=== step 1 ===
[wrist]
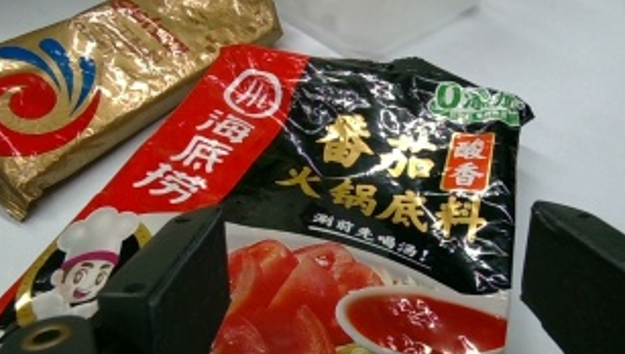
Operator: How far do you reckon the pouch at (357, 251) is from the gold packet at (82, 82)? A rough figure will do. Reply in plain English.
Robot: About 0.15 m, straight-line.
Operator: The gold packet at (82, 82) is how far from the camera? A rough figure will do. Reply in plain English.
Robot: 0.21 m.
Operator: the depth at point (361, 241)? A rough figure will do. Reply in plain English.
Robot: It's about 0.14 m away.
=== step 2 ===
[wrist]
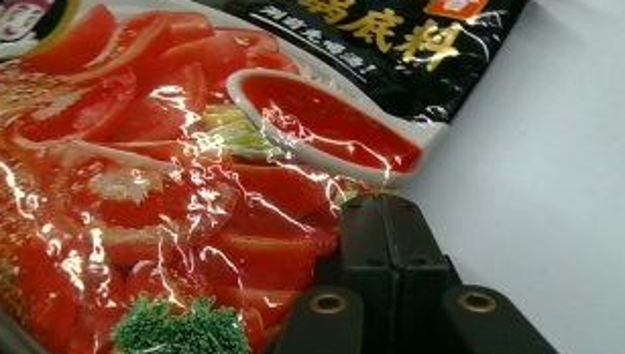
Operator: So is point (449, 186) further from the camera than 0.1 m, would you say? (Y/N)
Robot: Y
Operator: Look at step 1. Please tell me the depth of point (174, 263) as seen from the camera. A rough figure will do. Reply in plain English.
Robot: That's 0.07 m.
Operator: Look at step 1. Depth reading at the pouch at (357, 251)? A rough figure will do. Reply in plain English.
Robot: Somewhere near 0.14 m.
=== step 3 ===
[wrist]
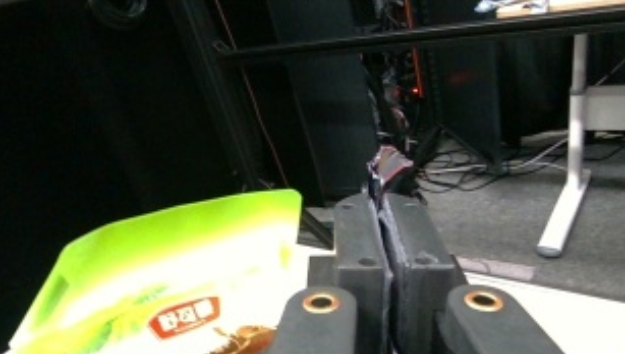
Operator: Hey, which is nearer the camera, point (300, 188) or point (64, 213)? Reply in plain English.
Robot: Point (64, 213) is the nearer one.
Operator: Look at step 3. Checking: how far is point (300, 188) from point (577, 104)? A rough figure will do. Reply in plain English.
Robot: Approximately 0.98 m.
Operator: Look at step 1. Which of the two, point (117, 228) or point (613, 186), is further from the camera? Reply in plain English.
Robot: Point (613, 186).
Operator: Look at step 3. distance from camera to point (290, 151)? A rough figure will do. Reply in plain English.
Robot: It's roughly 1.61 m from the lens.
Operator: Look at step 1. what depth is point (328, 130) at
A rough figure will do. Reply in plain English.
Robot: It's roughly 0.18 m from the lens.
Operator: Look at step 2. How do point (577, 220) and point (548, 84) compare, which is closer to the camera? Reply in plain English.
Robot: Going with point (577, 220).
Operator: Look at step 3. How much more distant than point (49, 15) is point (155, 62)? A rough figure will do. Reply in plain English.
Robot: Roughly 0.23 m.
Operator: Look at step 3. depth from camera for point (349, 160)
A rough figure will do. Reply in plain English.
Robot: Roughly 1.65 m.
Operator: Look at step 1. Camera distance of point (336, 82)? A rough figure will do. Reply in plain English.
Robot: Maybe 0.20 m.
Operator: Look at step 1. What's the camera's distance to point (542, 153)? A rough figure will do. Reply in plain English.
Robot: Depth: 0.21 m.
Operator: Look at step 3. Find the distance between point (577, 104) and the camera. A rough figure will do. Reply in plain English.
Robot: That's 1.38 m.
